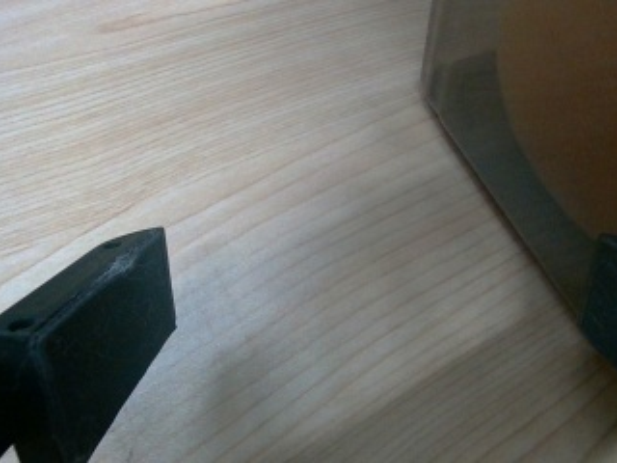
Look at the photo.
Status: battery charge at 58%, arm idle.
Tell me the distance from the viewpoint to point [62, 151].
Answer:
152 millimeters.
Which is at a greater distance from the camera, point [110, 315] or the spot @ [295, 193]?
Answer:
The spot @ [295, 193].
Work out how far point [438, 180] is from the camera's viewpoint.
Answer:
144 millimeters.
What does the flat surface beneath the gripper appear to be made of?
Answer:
The surface appears to be made of wood or a wood-effect laminate.
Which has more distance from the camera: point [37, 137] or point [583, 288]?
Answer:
Point [37, 137].
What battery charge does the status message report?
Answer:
The status message reports a battery charge of 58%.
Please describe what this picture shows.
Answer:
The picture shows two dark gripper fingers above a pale surface with a wood grain, with a transparent-looking object containing something brown or orange at the upper right.
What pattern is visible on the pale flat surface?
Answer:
The surface bears a wood-grain pattern of fine, roughly parallel lines.
